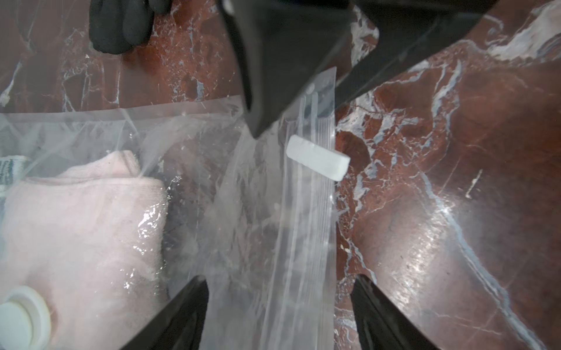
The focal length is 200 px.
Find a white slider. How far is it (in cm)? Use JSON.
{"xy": [317, 162], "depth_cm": 14.5}
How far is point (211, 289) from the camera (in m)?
0.17
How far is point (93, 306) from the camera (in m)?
0.15
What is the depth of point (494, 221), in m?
0.12
